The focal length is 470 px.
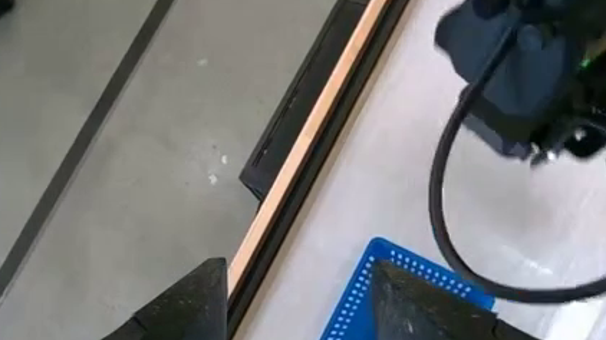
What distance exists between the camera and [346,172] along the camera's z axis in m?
0.51

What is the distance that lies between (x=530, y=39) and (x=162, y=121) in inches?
59.12

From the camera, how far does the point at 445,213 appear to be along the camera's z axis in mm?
477

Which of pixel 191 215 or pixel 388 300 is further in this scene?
pixel 191 215

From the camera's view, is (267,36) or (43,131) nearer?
(267,36)

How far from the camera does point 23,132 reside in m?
1.74

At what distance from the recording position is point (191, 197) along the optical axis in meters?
1.48

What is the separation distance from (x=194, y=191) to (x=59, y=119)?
676 mm

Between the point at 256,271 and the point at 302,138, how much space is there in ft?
0.51

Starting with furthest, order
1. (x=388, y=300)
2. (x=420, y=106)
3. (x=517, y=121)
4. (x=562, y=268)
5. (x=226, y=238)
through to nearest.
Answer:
(x=226, y=238) > (x=420, y=106) > (x=562, y=268) > (x=517, y=121) > (x=388, y=300)

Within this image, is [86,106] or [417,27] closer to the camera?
[417,27]

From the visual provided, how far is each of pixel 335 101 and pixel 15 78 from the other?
1814 mm

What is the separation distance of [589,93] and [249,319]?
0.37 metres

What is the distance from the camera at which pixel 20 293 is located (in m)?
1.53

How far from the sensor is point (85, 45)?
1.79 metres

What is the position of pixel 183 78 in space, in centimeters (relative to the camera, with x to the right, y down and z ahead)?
(-42.6, -32.3, 162.7)

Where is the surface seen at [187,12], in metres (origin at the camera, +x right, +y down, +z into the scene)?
(-0.427, -0.577, 1.702)

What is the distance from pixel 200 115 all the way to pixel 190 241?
43.0 centimetres

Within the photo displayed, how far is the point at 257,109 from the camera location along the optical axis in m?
1.52

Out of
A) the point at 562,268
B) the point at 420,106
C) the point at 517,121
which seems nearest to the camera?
the point at 517,121

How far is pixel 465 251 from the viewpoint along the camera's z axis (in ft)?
1.52

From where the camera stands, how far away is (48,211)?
5.262ft

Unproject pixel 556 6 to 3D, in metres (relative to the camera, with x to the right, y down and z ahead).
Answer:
(0.104, -0.068, 0.207)
